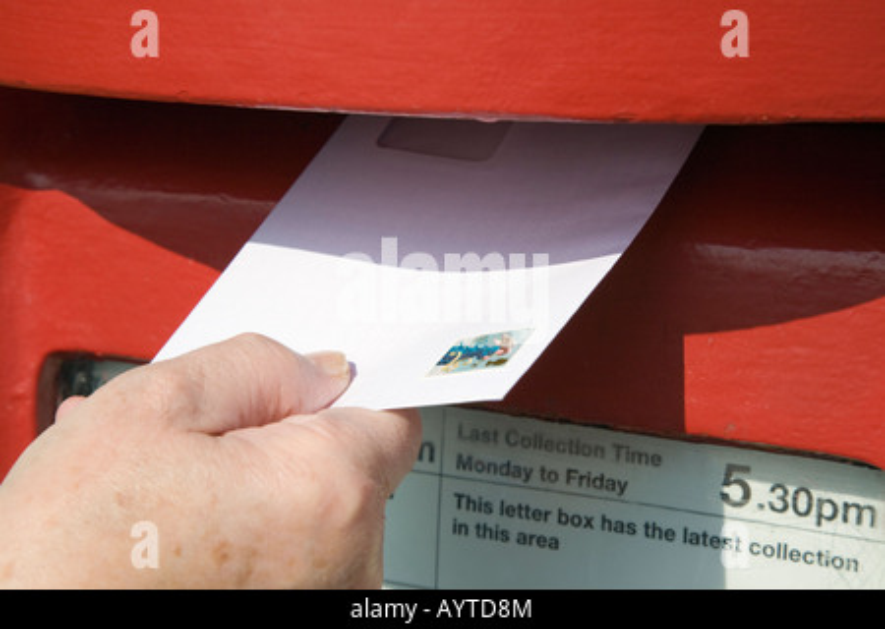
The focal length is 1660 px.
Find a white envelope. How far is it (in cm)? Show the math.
Pixel: (439, 250)
Opposite edges: (160, 352), (699, 132)
Size in the image = √((699 − 160)² + (352 − 132)²) = 582 px
Real size ≈ 18.1 cm
Depth = focal length × real size ÷ size in the image = 1660 × 18.1 ÷ 582 = 51.6 cm
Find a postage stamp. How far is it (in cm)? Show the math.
Pixel: (480, 352)
Opposite edges: (427, 374), (530, 333)
Size in the image = √((530 − 427)² + (374 − 333)²) = 111 px
Real size ≈ 3.2 cm
Depth = focal length × real size ÷ size in the image = 1660 × 3.2 ÷ 111 = 47.9 cm
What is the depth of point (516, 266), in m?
0.506
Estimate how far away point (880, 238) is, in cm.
48.2
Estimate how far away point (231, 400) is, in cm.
46.0
